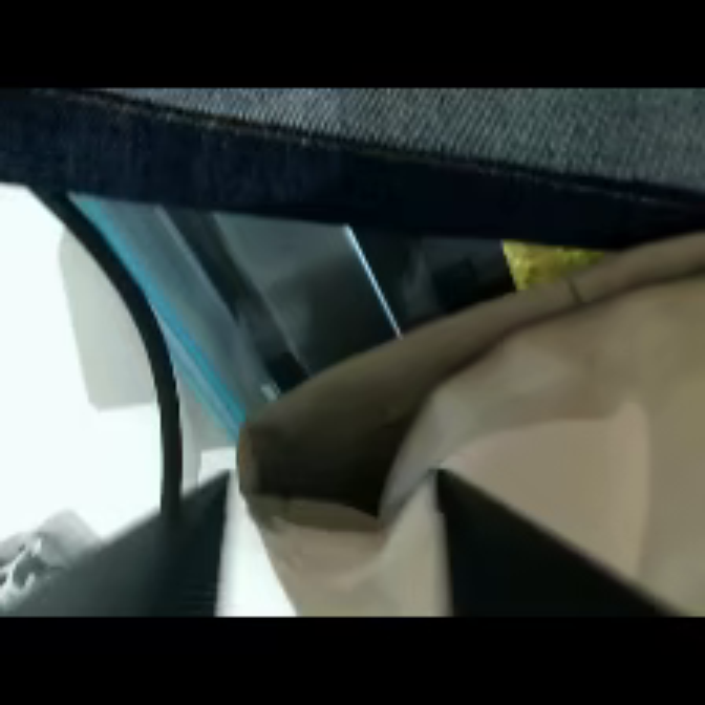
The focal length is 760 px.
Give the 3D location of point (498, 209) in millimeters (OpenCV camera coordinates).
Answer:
(32, -29, 141)

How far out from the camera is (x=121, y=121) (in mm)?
121

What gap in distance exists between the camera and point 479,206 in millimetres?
140

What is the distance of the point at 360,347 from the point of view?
0.538ft

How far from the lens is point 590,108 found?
13.4 centimetres

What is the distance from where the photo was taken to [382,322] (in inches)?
6.37

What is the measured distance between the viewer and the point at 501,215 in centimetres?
14.2

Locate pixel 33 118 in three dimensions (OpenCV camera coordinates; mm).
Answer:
(-47, -39, 119)

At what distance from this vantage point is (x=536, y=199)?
0.463ft

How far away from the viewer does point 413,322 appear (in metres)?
0.164

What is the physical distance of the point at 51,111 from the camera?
0.391ft

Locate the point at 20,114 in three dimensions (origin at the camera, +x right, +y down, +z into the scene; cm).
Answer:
(-4.8, -3.9, 11.9)
